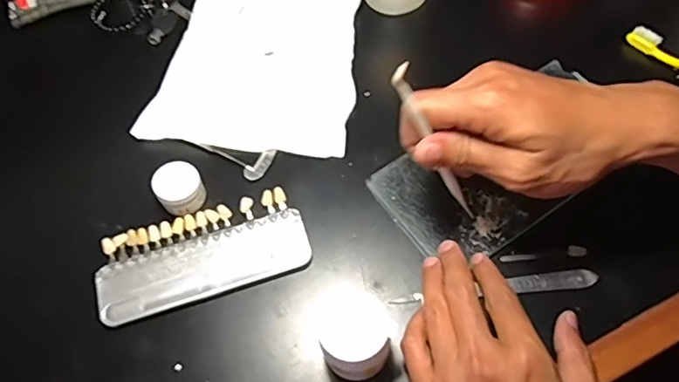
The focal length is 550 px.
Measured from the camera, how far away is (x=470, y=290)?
1.088 ft

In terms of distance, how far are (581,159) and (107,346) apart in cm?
32.1

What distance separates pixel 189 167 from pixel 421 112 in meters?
0.187

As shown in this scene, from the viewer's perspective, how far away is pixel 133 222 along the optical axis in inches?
16.11

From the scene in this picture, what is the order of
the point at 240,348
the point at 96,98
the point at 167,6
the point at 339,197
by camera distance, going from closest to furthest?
the point at 240,348 → the point at 339,197 → the point at 167,6 → the point at 96,98

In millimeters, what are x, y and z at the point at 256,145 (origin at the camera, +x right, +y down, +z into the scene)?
(-67, -37, 443)

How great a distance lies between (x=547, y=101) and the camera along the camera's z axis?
29.5cm

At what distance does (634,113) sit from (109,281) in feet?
1.150

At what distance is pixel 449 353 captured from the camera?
31.7 centimetres

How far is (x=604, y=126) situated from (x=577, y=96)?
0.071ft

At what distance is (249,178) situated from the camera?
0.426 metres

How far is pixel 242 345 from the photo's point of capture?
1.196ft

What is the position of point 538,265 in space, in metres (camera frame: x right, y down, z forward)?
(0.138, 0.052, 0.382)

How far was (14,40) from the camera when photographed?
0.656 m

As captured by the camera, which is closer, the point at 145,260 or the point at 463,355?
the point at 463,355

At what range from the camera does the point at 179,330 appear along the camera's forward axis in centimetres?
37.0

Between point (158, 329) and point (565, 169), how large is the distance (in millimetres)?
278

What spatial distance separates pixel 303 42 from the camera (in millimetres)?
485

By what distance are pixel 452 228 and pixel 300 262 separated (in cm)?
11.2

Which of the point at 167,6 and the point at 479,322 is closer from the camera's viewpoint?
the point at 479,322

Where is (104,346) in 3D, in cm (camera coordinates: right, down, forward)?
(-15.8, 10.5, 36.8)

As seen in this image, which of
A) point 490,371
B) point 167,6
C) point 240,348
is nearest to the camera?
point 490,371
